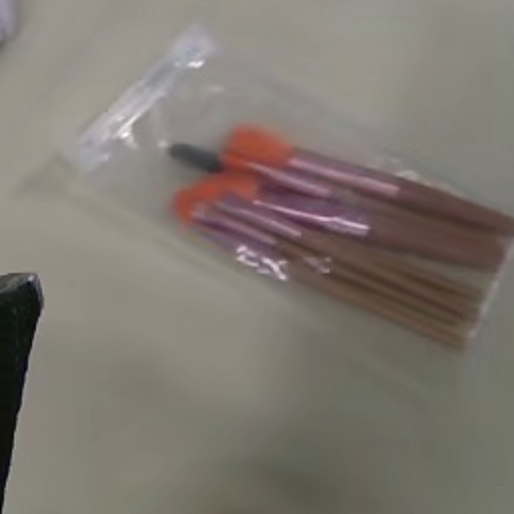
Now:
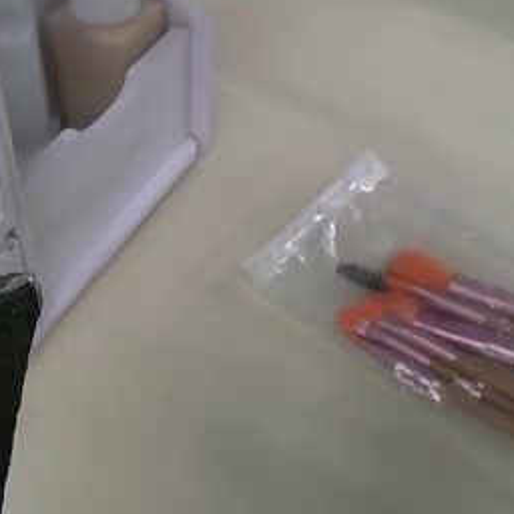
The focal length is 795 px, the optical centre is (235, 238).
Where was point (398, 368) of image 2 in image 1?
[240, 250]
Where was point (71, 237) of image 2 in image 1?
out of view
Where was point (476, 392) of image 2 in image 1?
[324, 268]
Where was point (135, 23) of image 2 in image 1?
out of view
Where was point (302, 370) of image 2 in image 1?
[136, 262]
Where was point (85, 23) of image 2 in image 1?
out of view
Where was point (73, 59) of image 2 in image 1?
out of view
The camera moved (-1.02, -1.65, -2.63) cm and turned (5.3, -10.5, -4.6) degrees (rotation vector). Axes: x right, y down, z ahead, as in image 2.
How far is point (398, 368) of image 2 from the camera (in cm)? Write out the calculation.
Match in image 1: (240, 250)
Lens distortion: small
Without the rotation = (240, 250) rotated by (-5.3, 10.5, 4.6) degrees = (384, 331)
Disparity in y = 331 - 368 = -37 px
Pixels from centre = 331 - 238 = 93 px
Depth = (focal length * move down - pixels from centre * move ahead) / disparity = (795 * (-1.65) - 93 * (-2.63)) / (-37) = (-1311.75 - (-244.59)) / (-37) = -1067.16 / (-37) = 28.8 cm
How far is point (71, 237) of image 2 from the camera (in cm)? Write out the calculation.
Match in image 1: out of view, so can't triangulate
Depth ≈ 27.2 cm
